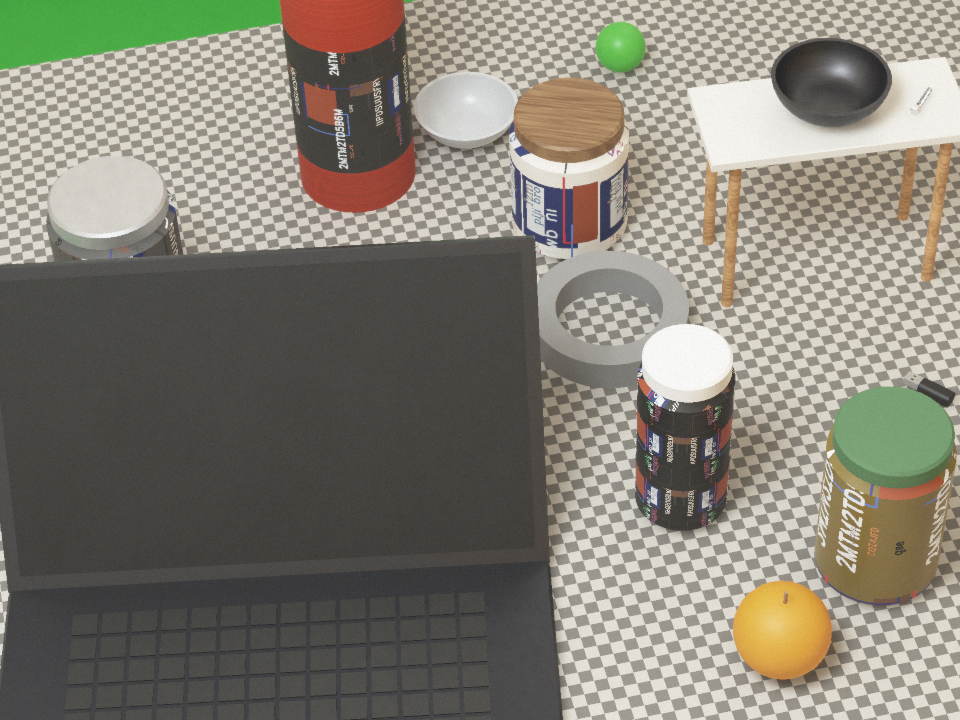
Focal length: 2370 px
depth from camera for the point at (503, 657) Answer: about 1.49 m
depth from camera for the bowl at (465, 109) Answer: about 1.85 m
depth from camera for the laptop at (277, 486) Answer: about 1.52 m
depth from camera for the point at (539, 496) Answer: about 1.52 m
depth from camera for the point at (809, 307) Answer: about 1.70 m
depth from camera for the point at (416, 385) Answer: about 1.50 m
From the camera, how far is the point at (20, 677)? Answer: about 1.49 m
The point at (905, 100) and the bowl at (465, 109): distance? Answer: about 0.38 m
